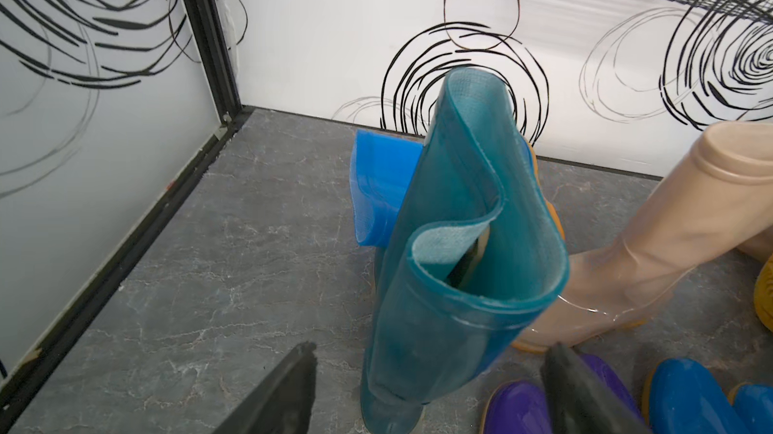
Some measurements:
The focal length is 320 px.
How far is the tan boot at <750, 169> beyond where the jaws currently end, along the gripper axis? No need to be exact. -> roughly 12 centimeters
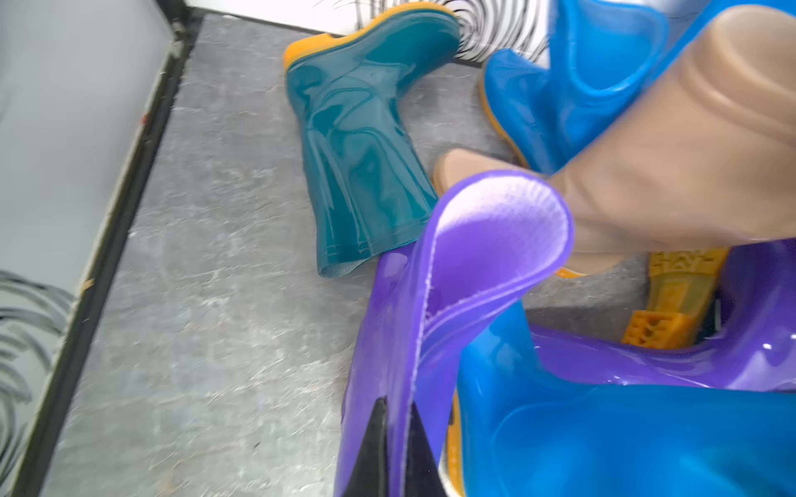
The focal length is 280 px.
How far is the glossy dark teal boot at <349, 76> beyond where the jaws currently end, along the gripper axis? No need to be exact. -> roughly 32 centimeters
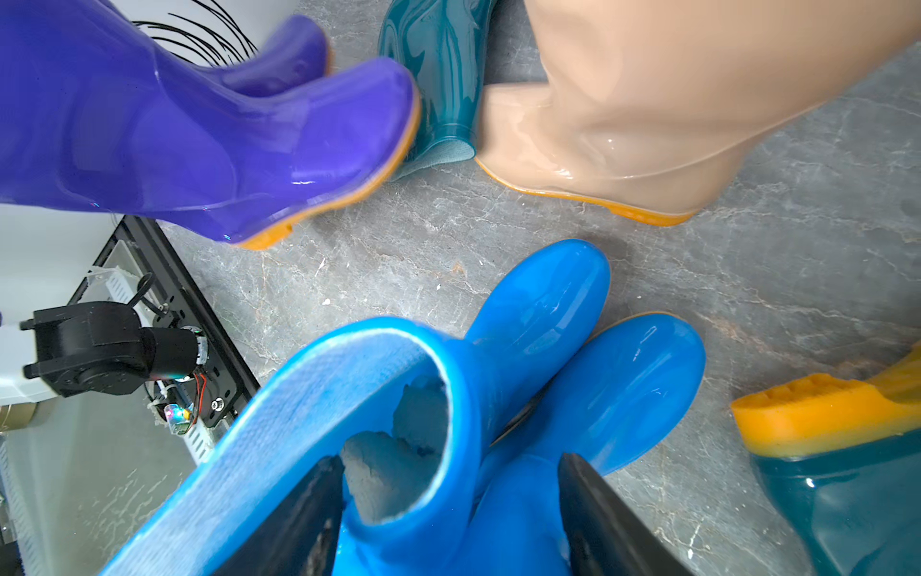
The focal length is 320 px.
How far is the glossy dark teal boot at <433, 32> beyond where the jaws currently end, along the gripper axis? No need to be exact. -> roughly 35 centimeters
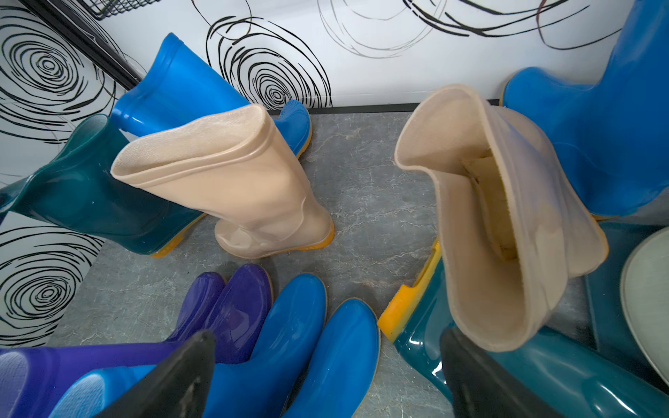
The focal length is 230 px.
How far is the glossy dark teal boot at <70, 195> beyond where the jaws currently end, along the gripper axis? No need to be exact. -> roughly 22 centimeters
